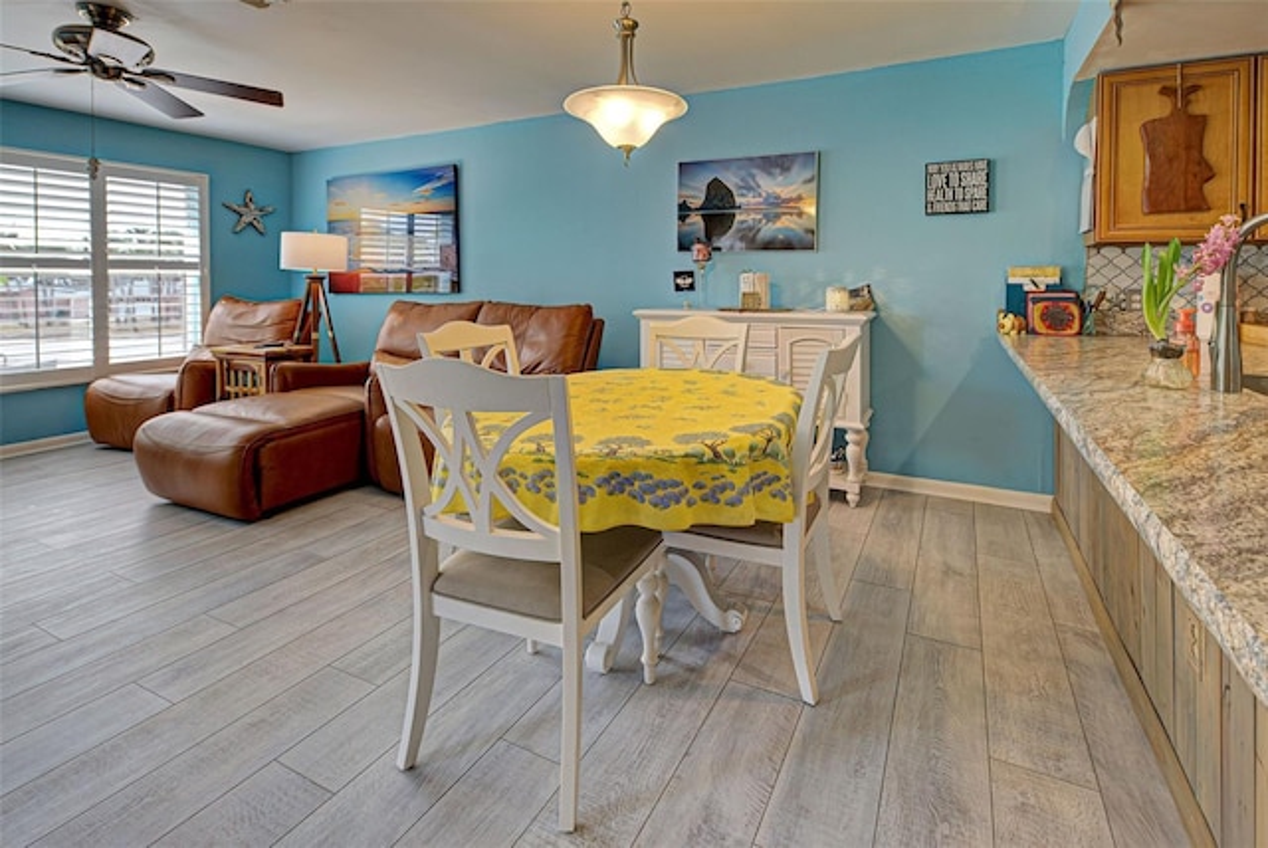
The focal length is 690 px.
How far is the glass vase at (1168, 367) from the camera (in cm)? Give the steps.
Edge pixels: (1168, 340), (1168, 388)
True span ~ 11.7 cm
Span in pixels = 388 - 340 = 48 px
Depth = focal length * true span / span in pixels = 690 * 11.7 / 48 = 168.2 cm
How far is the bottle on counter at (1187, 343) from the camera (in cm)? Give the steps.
Edge pixels: (1186, 307), (1196, 379)
True span ~ 20.3 cm
Span in pixels = sqrt((1196 - 1186)**2 + (379 - 307)**2) = 73 px
Depth = focal length * true span / span in pixels = 690 * 20.3 / 73 = 191.9 cm
